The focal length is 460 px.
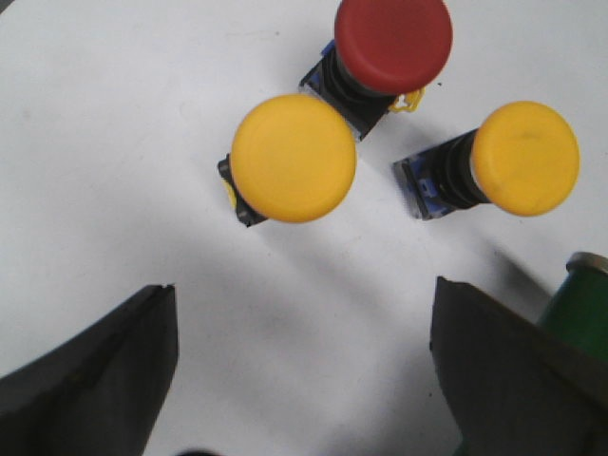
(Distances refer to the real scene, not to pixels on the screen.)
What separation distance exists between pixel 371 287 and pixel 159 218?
0.337 feet

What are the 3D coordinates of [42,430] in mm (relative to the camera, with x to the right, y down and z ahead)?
(-34, 29, 61)

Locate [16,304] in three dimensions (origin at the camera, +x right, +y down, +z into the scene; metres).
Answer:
(-0.118, 0.040, 0.193)

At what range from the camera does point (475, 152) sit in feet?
0.519

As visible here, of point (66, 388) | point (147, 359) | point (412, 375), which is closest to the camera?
point (66, 388)

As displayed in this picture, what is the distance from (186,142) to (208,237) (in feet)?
0.143

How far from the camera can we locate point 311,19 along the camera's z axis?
223 millimetres

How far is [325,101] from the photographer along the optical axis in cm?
19.7

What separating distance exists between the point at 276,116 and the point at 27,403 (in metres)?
0.098

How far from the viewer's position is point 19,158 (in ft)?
0.643

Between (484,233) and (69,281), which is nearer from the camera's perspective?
(69,281)

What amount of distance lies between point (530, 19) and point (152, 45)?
0.623 feet

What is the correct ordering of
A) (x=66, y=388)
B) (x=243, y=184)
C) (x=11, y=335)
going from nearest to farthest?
(x=66, y=388)
(x=243, y=184)
(x=11, y=335)

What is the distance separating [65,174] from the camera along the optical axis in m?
0.199

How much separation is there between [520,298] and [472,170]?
104 millimetres

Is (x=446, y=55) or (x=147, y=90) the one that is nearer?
(x=446, y=55)

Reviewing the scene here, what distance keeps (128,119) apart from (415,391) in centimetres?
18.1

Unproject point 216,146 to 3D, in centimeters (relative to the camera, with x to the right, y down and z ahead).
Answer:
(-4.0, -2.7, 21.1)

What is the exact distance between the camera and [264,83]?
0.217 meters

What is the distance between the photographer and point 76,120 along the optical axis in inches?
7.91

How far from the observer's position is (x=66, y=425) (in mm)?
67

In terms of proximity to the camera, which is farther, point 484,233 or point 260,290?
point 484,233

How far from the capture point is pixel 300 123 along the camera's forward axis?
14.0 centimetres
